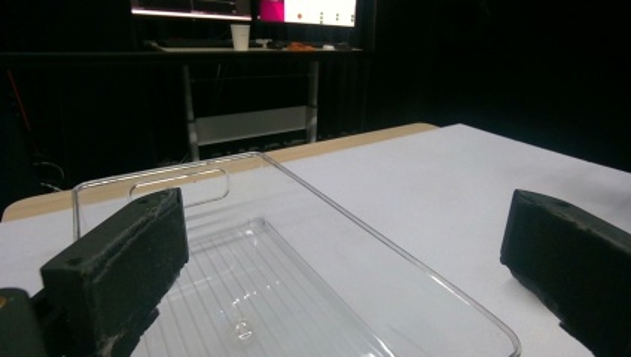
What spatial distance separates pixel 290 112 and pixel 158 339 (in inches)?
79.88

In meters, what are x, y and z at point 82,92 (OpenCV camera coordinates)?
(-0.877, -0.324, 1.206)

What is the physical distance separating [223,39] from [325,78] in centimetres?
94.0

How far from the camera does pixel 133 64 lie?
1.072 m

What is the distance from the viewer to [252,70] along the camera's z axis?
197.8cm

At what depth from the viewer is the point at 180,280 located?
26.9cm

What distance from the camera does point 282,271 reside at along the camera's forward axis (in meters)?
0.286

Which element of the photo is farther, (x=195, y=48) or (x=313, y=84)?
(x=313, y=84)

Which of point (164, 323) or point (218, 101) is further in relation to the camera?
point (218, 101)

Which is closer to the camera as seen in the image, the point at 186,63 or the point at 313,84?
the point at 186,63

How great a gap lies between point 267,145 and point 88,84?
124.3cm

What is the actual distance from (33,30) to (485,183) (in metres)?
1.357

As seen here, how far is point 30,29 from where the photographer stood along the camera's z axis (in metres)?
1.016

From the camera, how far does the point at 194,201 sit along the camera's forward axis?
1.268ft

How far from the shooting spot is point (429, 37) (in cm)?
114.1

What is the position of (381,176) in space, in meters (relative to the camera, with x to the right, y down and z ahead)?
(0.098, -0.004, 0.480)

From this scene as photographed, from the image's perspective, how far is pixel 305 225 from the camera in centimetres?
35.4
